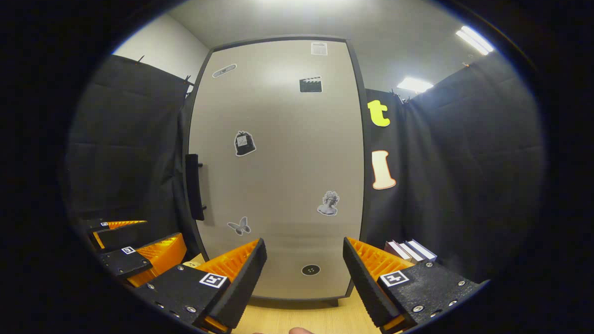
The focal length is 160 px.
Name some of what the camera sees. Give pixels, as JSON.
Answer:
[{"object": "light wooden tabletop", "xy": [327, 320]}]

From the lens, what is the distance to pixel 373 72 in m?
1.66

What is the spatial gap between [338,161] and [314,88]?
0.542 feet

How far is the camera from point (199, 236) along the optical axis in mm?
289

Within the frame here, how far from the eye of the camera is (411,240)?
0.75 meters

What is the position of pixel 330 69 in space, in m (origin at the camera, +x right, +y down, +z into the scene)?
(0.067, -0.227, 0.268)

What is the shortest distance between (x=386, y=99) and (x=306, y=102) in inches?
50.02

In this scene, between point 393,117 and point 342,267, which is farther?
point 393,117

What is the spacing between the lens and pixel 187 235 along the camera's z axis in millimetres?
770

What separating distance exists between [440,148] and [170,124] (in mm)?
1753

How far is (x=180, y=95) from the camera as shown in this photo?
869 millimetres

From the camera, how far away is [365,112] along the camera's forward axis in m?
0.27

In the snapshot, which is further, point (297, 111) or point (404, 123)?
point (404, 123)

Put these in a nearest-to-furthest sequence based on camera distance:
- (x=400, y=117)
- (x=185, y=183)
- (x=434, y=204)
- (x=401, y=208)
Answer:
(x=185, y=183) → (x=434, y=204) → (x=401, y=208) → (x=400, y=117)

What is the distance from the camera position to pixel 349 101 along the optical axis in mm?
269

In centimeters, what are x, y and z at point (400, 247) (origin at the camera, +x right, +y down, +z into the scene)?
(34.7, 31.0, 39.2)

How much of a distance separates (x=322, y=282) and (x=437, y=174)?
0.95 m

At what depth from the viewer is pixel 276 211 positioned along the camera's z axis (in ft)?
0.93
